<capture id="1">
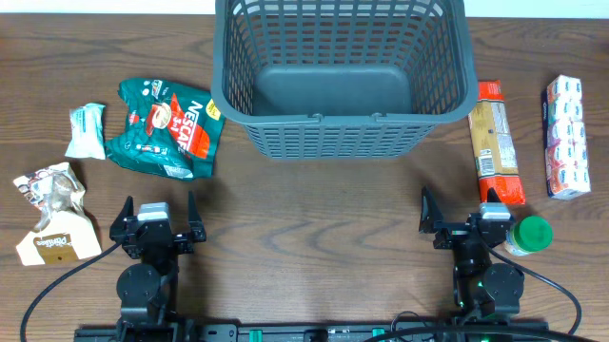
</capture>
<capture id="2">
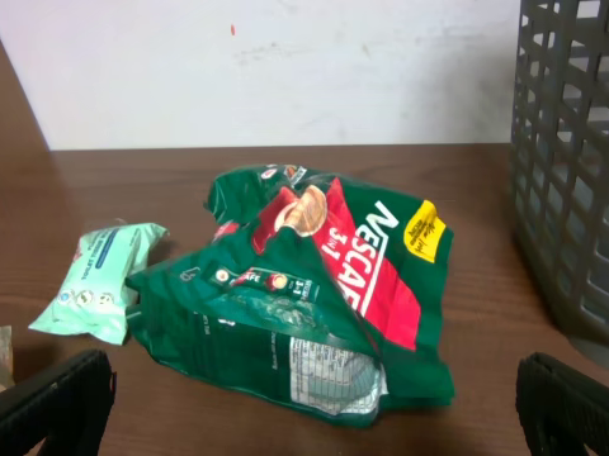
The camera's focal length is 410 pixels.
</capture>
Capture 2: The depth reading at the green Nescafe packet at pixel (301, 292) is 241 millimetres.
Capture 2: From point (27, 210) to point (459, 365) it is 538 millimetres.
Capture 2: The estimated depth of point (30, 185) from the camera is 592 millimetres.
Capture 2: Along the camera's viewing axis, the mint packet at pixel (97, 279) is 339 millimetres out.
